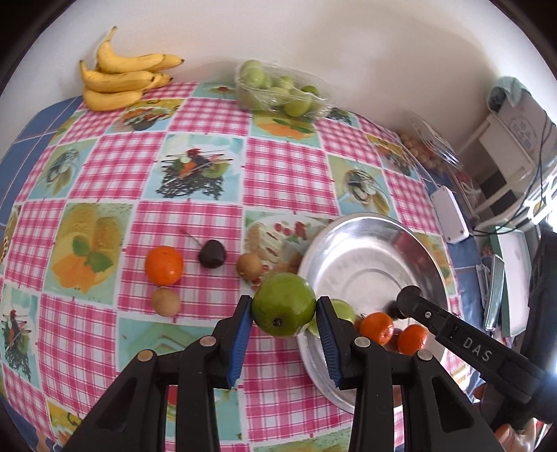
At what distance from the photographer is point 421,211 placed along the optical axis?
339 mm

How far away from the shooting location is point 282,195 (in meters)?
0.259

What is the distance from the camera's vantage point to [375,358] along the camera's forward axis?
0.063m

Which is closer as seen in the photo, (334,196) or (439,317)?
(439,317)

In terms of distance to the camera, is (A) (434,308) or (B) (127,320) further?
(B) (127,320)

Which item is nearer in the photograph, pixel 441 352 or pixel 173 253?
pixel 173 253

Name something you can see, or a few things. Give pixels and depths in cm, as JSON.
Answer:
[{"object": "round green fruit", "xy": [284, 315], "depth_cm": 10.2}]

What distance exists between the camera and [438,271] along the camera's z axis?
0.243m

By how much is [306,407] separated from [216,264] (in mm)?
164

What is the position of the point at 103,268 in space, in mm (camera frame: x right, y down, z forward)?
(-183, 24, 161)

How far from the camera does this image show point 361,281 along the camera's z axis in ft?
0.784

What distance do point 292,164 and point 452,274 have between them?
1.123 ft

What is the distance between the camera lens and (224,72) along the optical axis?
33.2 centimetres

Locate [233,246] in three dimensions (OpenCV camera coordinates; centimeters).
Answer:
(-5.0, 0.2, 21.4)

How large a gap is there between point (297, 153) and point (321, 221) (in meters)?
0.118

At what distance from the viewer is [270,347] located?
0.182 meters

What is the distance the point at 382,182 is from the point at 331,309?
31.2 cm

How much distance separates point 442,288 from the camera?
9.27 inches
